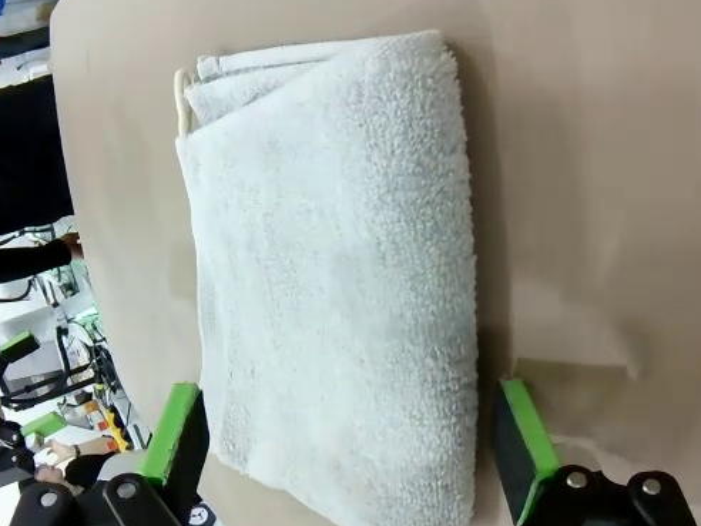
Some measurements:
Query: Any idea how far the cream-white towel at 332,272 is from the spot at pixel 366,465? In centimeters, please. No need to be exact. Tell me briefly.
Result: Best guess: 7 centimetres.
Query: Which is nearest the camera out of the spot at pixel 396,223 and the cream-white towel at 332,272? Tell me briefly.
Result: Should be the spot at pixel 396,223.
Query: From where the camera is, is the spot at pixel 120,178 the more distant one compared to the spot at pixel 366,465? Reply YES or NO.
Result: YES
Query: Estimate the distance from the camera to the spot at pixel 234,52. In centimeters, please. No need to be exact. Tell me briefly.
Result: Maybe 22 centimetres.
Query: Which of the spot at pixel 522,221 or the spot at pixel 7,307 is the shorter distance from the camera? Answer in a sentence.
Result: The spot at pixel 522,221 is closest.
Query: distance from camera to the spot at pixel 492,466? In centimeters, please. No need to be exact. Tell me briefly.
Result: Maybe 16 centimetres.
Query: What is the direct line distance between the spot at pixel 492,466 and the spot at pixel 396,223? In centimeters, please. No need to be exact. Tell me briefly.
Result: Somewhere around 9 centimetres.
